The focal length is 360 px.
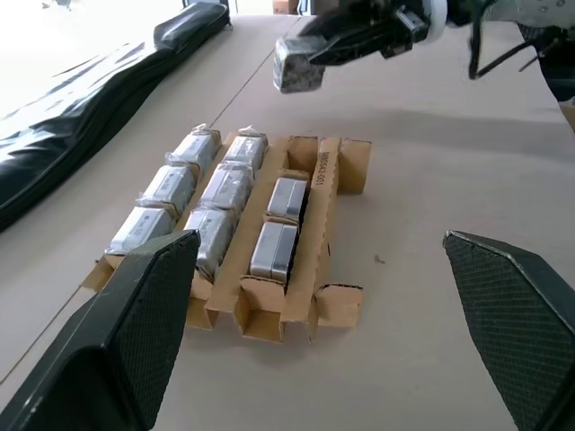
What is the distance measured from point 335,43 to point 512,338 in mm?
270

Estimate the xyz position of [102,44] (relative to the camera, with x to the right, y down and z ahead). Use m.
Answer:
(-0.287, -0.268, 0.538)

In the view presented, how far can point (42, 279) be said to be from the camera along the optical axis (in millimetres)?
256

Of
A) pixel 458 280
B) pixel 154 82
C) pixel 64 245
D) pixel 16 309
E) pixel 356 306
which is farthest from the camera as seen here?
pixel 154 82

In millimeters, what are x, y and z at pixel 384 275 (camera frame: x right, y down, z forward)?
(67, 41, 247)

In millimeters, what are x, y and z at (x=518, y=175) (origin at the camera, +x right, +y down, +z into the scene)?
(208, -38, 315)

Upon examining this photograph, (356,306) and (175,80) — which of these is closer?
(356,306)

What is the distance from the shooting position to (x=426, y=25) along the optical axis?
0.283 meters

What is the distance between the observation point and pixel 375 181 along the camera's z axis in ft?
1.055

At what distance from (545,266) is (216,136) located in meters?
0.279

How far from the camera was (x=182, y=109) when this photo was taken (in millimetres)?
440

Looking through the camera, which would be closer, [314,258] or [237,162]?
[314,258]

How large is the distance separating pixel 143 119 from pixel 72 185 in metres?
0.128

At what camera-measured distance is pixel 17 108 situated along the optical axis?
1.273 ft

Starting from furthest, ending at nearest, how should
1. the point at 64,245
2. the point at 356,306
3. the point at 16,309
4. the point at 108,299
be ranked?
1. the point at 64,245
2. the point at 16,309
3. the point at 356,306
4. the point at 108,299

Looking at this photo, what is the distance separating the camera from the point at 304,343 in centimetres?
21.3

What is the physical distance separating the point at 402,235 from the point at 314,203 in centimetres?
7.7

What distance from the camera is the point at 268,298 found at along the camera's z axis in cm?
21.0

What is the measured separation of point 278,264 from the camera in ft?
0.658

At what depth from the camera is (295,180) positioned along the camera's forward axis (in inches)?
10.09

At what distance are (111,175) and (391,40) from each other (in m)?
0.286

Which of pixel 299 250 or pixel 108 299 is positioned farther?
pixel 299 250

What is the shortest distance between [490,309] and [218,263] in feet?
0.524
